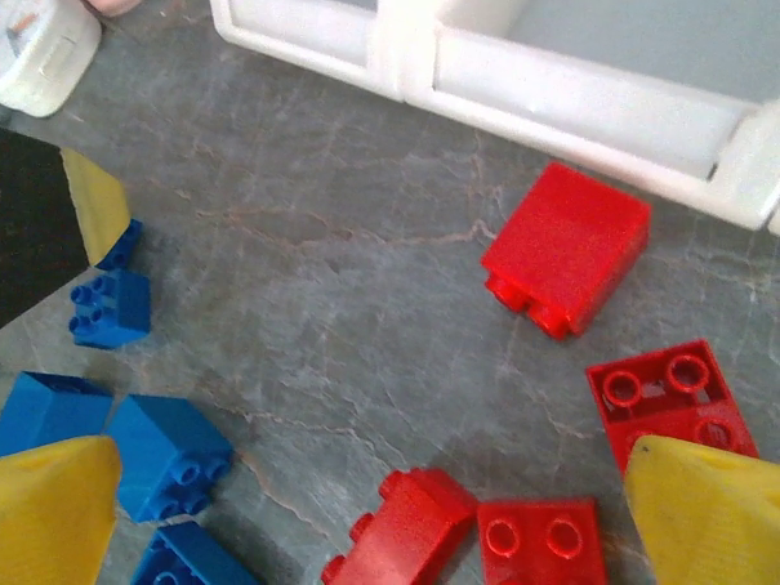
Nudge the white timer a little rightward in the picture: are the tipped red brick near (567, 263) and the white timer then closer together or further apart?
closer together
If the white timer and the tipped red brick near (567, 263) were towed in a line straight toward the camera, would the white timer be in front?
no
Is it wrong to say that the tipped red brick near (567, 263) sits left of the white timer from the camera's point of view?
yes
In a depth map from this camera where larger values mean farther, would the white timer have a smaller value than the tipped red brick near (567, 263)?
no
